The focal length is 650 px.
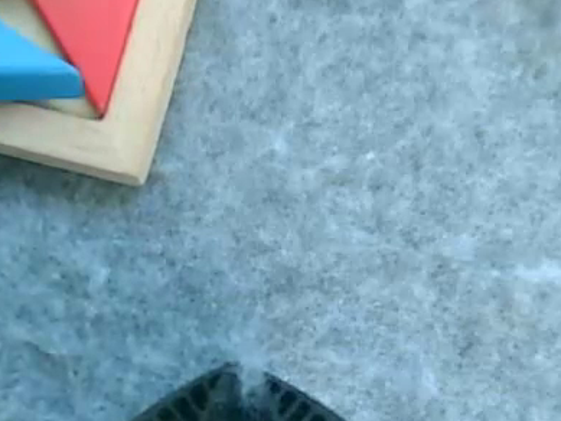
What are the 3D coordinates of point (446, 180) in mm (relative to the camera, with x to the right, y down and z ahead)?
(36, -6, 143)

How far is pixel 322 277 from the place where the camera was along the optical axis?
13.8cm

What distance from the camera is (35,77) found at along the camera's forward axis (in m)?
0.131

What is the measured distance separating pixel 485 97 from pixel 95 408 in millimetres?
107

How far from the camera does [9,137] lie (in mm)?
132

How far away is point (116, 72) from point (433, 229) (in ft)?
0.243

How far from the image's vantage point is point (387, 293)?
137 mm

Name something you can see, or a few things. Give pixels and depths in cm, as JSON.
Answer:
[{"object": "grey worktop", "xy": [499, 175], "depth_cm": 14.3}]

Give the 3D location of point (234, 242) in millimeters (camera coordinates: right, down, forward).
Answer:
(-10, 7, 139)

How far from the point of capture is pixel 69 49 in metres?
0.136

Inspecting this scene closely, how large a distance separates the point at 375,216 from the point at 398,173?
0.011 m

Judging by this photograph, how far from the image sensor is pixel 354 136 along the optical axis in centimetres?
14.4

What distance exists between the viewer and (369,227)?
0.140 meters

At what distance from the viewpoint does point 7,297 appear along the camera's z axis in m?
0.135
